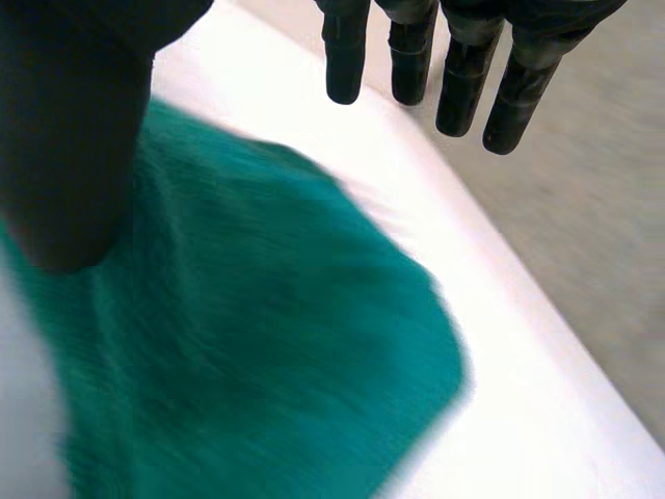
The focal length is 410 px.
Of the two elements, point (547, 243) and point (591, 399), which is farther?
point (547, 243)

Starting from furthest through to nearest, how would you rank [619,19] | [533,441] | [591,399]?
1. [619,19]
2. [591,399]
3. [533,441]

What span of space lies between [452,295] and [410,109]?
1.972ft

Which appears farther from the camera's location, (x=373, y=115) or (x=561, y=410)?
(x=373, y=115)

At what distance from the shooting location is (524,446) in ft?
0.980

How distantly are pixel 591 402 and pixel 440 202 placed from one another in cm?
30.5

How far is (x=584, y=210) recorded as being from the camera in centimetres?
61.5

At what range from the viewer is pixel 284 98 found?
46.9cm

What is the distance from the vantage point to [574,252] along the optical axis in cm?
61.7

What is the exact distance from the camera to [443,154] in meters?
0.811

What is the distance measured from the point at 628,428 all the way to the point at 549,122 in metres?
0.463

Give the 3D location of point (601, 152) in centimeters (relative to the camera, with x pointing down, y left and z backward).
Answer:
(-14.1, -41.0, -61.0)

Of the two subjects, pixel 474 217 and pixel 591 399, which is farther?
pixel 474 217

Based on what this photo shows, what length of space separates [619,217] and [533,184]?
137 millimetres

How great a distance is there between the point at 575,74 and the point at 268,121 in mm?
544

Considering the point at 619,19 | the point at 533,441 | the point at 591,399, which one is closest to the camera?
the point at 533,441

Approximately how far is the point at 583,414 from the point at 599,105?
46.6 centimetres

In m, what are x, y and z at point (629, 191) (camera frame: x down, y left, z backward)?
(-0.077, -0.427, -0.576)

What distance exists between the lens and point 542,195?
66.2 cm

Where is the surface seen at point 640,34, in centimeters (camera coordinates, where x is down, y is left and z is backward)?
(-31.0, -45.8, -59.6)

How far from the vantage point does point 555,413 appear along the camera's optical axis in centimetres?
37.0

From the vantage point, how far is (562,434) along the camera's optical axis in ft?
1.162

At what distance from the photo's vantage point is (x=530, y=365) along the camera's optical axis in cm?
40.6
